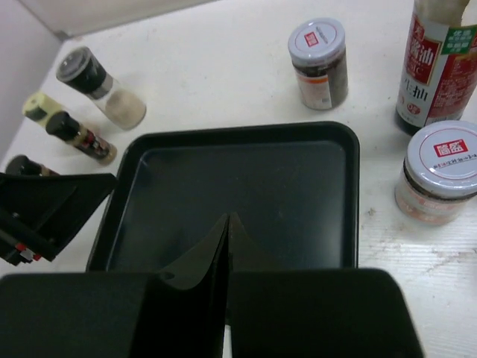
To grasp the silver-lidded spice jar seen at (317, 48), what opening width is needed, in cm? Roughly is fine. Around 6 cm across.
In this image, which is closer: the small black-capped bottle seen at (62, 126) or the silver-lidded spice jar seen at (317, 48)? The silver-lidded spice jar.
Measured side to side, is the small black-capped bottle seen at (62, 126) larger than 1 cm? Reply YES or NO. YES
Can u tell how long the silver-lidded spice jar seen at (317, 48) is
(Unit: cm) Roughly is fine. I'd guess 10 cm.
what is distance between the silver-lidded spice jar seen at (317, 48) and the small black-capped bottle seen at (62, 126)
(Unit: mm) ~354 mm
